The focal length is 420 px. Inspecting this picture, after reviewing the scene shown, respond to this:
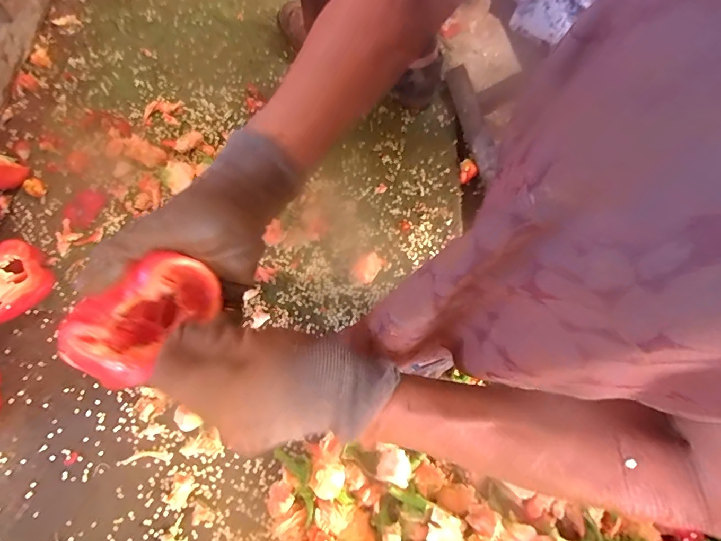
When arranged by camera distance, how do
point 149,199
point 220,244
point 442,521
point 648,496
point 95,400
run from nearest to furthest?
1. point 648,496
2. point 220,244
3. point 442,521
4. point 95,400
5. point 149,199

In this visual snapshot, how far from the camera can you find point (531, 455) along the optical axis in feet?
0.78

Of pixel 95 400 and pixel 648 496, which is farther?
pixel 95 400

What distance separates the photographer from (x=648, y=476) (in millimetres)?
226

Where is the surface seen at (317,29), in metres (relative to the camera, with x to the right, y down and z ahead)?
(-0.033, -0.179, 0.310)

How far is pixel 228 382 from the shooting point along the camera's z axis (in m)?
0.22

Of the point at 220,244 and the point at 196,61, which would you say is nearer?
the point at 220,244

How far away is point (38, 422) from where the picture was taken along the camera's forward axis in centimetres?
40.4

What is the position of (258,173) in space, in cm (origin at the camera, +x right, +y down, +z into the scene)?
(-7.2, -6.8, 28.6)

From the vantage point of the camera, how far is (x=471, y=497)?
0.40 metres

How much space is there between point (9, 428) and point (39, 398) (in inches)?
1.48

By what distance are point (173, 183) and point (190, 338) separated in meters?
0.32

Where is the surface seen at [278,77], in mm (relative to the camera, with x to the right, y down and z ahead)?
(-119, -275, 588)

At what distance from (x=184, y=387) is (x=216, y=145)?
0.40 meters

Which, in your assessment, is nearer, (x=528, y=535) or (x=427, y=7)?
(x=427, y=7)

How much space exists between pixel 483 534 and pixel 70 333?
369 millimetres

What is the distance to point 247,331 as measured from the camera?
0.810ft

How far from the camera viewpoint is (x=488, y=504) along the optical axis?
1.296ft

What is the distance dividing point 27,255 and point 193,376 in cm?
33.1

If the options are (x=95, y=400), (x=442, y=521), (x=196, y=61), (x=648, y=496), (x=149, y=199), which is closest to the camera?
(x=648, y=496)

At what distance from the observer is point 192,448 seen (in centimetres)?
41.3

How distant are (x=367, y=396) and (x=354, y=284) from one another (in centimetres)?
26.1

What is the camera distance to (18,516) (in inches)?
14.75
